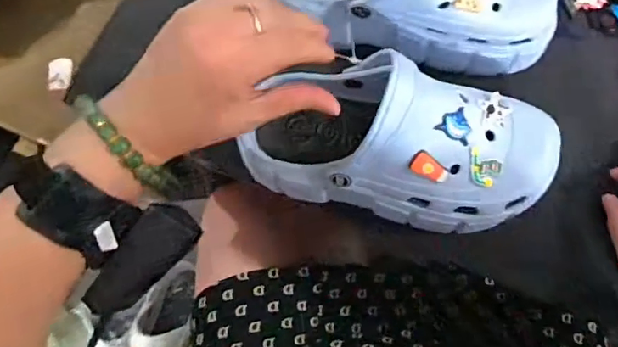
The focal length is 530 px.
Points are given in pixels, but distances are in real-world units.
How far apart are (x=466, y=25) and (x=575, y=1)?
0.157 m

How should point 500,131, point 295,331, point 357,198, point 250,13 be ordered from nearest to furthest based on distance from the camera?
point 250,13 < point 500,131 < point 357,198 < point 295,331

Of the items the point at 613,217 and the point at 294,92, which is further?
the point at 613,217

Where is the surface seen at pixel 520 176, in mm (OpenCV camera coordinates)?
(157, 3, 374)

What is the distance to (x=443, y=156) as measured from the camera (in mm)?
369

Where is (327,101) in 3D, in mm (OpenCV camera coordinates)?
(12, -47, 338)

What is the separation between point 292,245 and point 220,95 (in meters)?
0.351

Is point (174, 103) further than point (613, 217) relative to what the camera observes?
No

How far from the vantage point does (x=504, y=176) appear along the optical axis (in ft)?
1.224

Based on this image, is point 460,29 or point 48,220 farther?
point 460,29

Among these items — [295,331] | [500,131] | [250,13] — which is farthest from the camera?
[295,331]

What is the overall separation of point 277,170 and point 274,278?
0.254 m

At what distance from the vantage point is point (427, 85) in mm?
363

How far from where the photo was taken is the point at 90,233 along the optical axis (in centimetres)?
32.8

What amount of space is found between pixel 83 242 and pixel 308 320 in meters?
0.343

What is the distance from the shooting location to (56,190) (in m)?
0.315

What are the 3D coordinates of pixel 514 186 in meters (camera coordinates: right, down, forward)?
(0.152, 0.010, 0.375)

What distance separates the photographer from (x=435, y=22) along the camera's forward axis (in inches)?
16.16

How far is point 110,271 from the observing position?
1.076 ft

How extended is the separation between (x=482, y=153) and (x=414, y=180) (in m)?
0.054

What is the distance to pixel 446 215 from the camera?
39.6cm

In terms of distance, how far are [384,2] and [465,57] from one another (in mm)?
91

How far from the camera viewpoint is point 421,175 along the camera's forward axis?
37.3 centimetres
